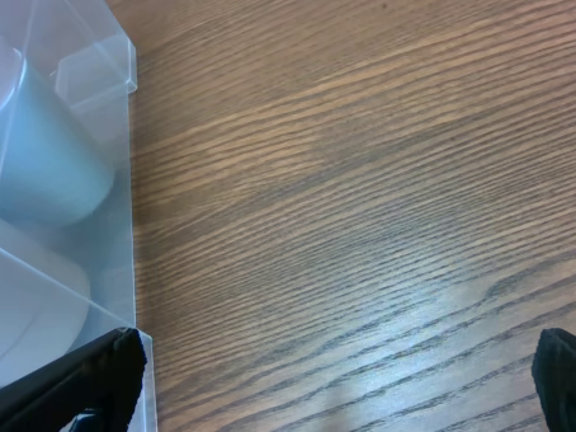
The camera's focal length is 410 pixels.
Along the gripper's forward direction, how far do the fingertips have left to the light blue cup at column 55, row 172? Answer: 4.7 in
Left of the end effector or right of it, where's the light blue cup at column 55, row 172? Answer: left
